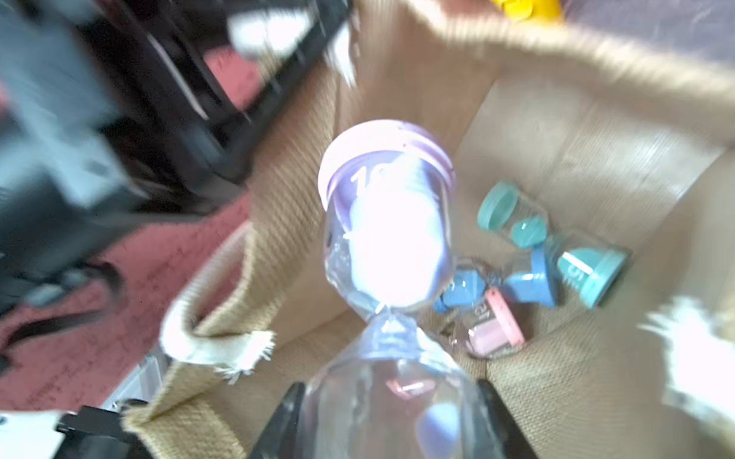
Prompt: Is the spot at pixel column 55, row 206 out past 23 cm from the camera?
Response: No.

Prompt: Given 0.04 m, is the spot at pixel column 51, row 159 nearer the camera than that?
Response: No.

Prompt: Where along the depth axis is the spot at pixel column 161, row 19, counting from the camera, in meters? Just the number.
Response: 0.128

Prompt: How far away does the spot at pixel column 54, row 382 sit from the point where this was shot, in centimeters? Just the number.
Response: 58.8

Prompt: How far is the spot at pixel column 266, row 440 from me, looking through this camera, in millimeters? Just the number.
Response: 82

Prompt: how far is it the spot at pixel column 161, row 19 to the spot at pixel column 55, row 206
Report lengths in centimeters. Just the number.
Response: 6.3

